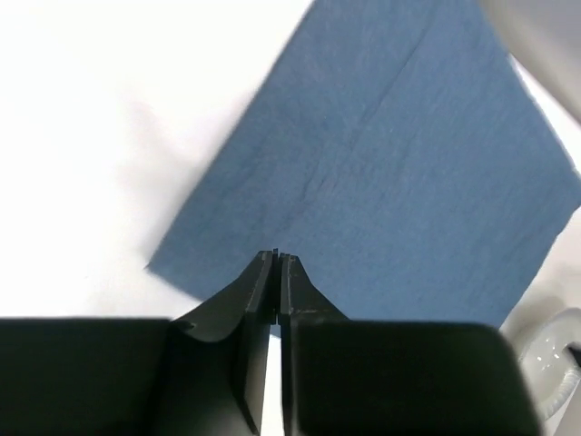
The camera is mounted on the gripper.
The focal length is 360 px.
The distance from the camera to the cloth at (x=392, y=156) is 36.0cm.
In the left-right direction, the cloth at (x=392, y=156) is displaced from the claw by 10.7cm right.
